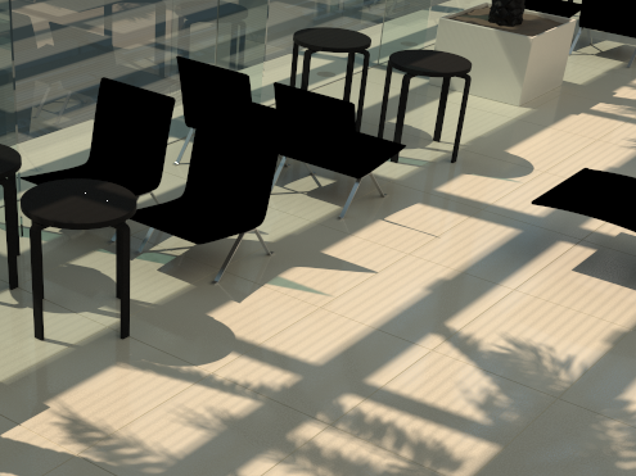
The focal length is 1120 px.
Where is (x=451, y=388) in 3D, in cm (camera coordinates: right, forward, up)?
(78, 658, -87)

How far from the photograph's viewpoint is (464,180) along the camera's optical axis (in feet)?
31.9

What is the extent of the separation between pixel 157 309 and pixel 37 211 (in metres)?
1.08

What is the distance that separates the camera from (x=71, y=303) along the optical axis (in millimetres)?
7111

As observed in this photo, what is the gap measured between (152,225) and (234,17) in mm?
3038

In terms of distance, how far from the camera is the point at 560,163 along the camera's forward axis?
1027 cm

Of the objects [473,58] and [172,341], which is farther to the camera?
[473,58]

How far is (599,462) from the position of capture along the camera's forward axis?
6011 millimetres

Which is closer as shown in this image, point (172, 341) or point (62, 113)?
point (172, 341)

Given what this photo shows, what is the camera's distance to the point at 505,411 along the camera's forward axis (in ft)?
21.0

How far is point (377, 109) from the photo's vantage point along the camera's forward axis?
36.9ft

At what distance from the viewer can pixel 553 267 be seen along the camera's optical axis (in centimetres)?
826

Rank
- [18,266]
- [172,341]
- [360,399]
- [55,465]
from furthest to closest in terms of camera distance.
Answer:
[18,266] → [172,341] → [360,399] → [55,465]

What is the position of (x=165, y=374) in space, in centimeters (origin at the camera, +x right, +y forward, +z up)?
(-87, 642, -77)

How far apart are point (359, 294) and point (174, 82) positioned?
10.2 ft

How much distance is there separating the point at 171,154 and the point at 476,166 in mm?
2582

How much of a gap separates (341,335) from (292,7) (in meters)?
4.76

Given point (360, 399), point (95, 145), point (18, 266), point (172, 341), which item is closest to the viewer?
point (360, 399)

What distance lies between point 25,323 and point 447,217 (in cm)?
357

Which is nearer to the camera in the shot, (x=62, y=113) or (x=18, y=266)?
(x=18, y=266)

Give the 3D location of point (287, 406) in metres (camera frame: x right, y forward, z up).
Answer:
(-0.16, 6.23, -0.93)

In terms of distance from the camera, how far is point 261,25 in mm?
9831

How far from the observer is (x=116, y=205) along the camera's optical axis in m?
6.62
